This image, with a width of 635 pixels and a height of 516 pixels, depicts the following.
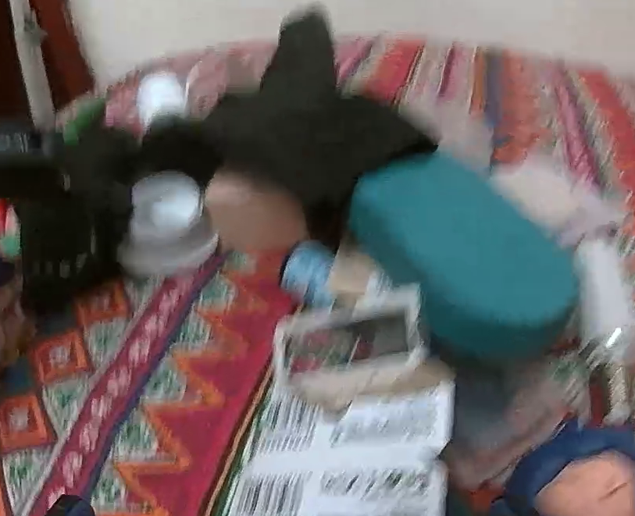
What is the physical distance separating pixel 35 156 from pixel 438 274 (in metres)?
0.151

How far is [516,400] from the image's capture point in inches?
7.23

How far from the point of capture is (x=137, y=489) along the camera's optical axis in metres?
0.171

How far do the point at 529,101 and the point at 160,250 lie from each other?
1.169ft

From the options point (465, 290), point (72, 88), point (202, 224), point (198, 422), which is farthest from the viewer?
point (72, 88)

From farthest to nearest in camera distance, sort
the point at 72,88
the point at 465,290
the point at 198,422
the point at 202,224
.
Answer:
1. the point at 72,88
2. the point at 202,224
3. the point at 198,422
4. the point at 465,290

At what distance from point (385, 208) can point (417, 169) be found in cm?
3.5

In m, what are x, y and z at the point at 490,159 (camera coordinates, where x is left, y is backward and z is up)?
(-0.124, -0.329, 0.075)

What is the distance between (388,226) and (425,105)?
0.835 ft

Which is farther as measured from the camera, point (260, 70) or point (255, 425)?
point (260, 70)

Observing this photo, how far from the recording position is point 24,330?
246 mm

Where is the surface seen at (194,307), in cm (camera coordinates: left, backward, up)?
(6.4, -24.6, -2.5)

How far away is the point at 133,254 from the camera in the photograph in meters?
0.259

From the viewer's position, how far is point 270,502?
15.2 cm

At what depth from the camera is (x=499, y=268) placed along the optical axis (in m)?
0.172

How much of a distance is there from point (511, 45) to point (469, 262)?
1.715 feet

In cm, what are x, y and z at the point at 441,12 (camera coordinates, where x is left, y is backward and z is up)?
(-16.3, -56.8, 33.3)

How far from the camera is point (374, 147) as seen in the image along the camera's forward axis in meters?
0.218

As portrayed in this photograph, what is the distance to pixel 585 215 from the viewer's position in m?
0.276

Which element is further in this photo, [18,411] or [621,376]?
[18,411]

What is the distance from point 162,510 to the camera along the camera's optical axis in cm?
16.2

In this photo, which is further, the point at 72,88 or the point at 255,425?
the point at 72,88

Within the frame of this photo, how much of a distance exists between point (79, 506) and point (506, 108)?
426 mm
